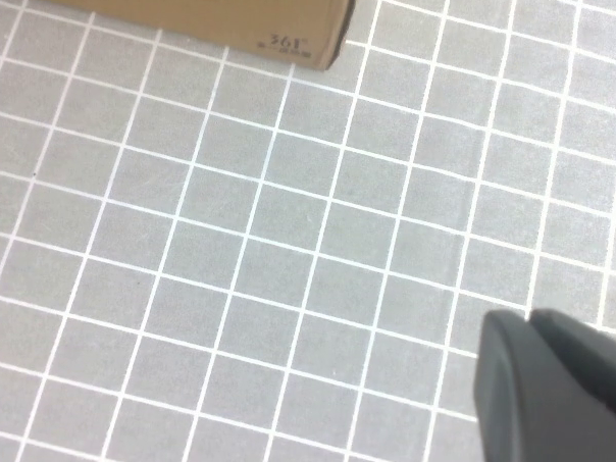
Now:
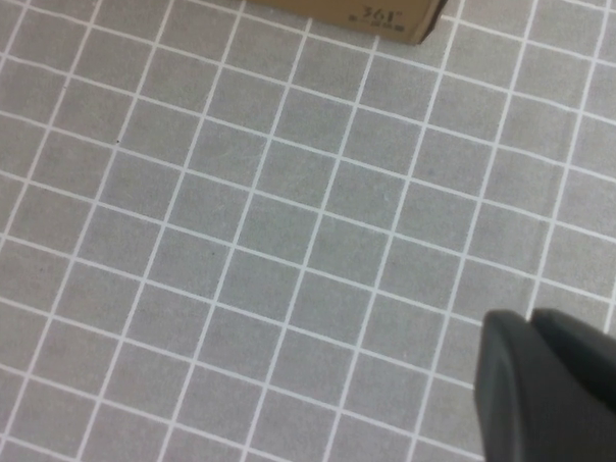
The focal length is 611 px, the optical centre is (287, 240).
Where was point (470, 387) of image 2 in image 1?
[398, 400]
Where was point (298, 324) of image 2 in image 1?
[227, 349]
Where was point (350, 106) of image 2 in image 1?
[270, 131]
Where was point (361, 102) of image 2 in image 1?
[280, 127]
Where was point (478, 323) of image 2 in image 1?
[403, 336]
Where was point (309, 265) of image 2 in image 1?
[236, 289]
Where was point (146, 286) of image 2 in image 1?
[69, 320]
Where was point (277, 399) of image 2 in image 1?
[209, 426]
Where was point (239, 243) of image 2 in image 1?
[164, 271]
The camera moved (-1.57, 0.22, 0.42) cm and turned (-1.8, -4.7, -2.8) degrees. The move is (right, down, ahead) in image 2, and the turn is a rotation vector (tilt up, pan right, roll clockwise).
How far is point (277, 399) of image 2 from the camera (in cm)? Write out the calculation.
Match in image 1: (209, 426)
Lens distortion: small
With the camera's turn undone = (209, 426) rotated by (1.8, 4.7, 2.8) degrees = (252, 401)
Parallax in x = 252 - 277 = -25 px
Pixels from centre = 252 - 287 = -35 px
Depth = (focal length * move right - pixels from centre * move ahead) / parallax = (611 * (-1.57) - (-35) * 0.42) / (-25) = (-959.27 - (-14.7)) / (-25) = -944.57 / (-25) = 37.8 cm
